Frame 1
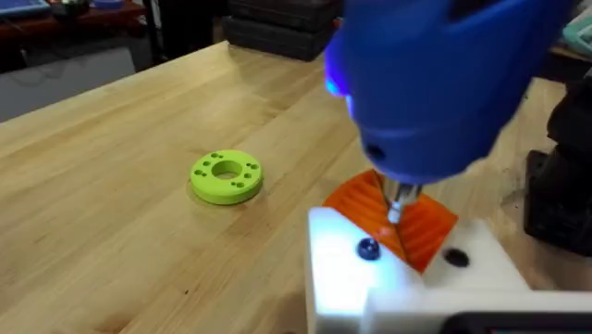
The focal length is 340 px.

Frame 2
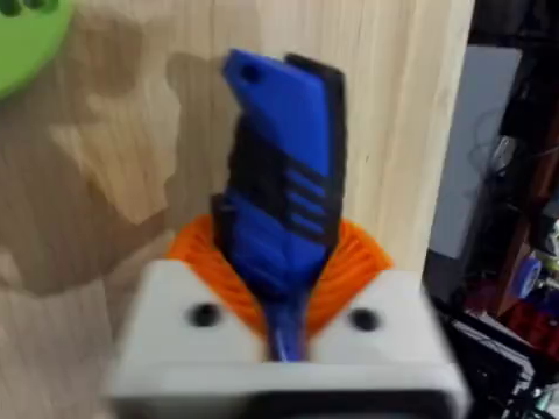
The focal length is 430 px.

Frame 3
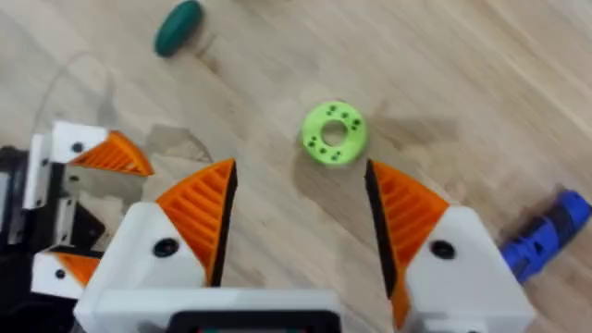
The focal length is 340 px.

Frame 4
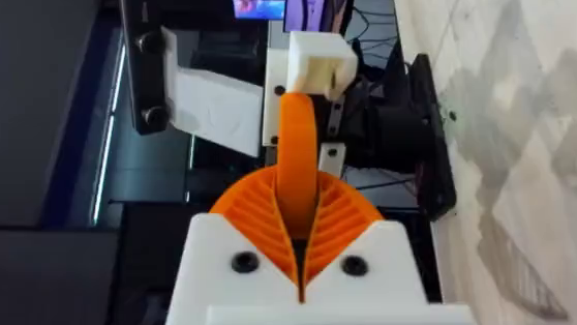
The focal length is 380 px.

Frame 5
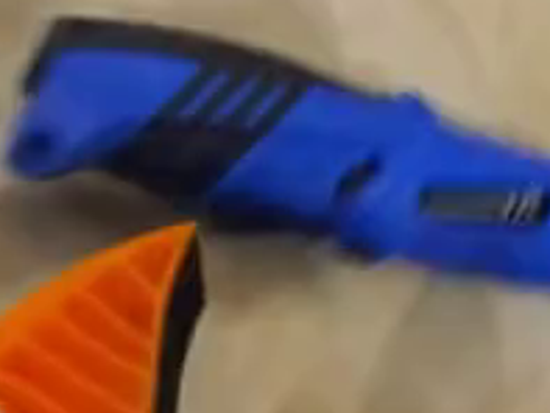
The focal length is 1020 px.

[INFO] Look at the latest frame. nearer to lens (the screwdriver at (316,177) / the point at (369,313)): the screwdriver at (316,177)
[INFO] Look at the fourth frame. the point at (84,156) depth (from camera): 226.7 cm
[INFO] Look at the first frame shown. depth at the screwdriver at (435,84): 8.9 cm
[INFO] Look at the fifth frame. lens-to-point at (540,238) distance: 31.9 cm
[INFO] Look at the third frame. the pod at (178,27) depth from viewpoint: 46.8 cm
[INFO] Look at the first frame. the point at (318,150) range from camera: 50.5 cm
